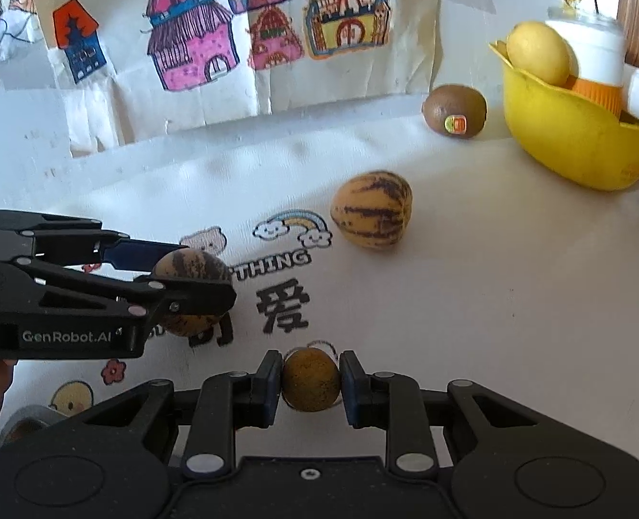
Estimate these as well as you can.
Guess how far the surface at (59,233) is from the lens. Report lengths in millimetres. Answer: Roughly 155 mm from the viewpoint.
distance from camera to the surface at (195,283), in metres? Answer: It's roughly 0.16 m from the lens.
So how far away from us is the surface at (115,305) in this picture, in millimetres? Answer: 113 mm from the camera.
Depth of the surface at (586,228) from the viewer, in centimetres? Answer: Close to 24 cm.
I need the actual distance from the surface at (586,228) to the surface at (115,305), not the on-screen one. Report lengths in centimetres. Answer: Around 33 cm.
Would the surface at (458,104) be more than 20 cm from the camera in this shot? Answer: Yep.
